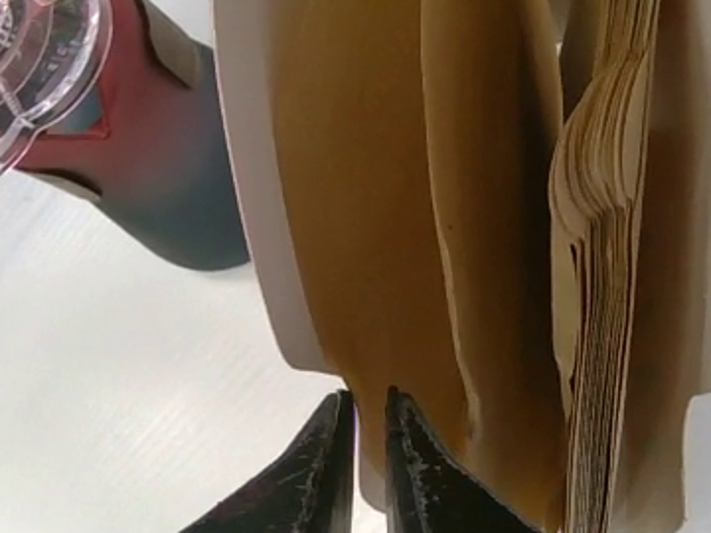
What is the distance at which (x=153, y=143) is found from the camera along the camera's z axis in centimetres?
24.9

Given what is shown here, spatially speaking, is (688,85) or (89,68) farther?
(89,68)

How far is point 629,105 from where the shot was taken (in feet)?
0.318

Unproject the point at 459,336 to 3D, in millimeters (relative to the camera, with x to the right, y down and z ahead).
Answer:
(18, 12, 134)

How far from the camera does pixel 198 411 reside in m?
0.326

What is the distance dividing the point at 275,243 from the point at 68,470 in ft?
0.850

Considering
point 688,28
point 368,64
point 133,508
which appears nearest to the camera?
point 688,28

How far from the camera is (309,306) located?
0.134 meters

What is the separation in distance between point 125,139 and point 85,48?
3.2 centimetres

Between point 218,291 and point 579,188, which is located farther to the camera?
point 218,291

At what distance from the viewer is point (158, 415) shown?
1.089ft

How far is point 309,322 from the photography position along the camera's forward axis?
135mm

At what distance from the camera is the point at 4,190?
393mm

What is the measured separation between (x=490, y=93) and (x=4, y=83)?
0.144 meters

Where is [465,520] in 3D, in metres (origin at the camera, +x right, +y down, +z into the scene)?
(0.012, 0.028, 0.084)

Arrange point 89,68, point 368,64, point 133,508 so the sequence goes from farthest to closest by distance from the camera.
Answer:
point 133,508, point 89,68, point 368,64

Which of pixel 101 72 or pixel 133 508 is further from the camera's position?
pixel 133 508

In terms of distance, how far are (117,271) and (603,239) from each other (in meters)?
0.289

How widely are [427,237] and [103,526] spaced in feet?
0.832

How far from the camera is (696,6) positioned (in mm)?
94

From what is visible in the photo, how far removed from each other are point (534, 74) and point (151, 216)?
0.617 ft

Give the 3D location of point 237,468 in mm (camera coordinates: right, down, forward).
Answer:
(-48, 82, 313)

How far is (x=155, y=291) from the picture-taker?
0.346 meters
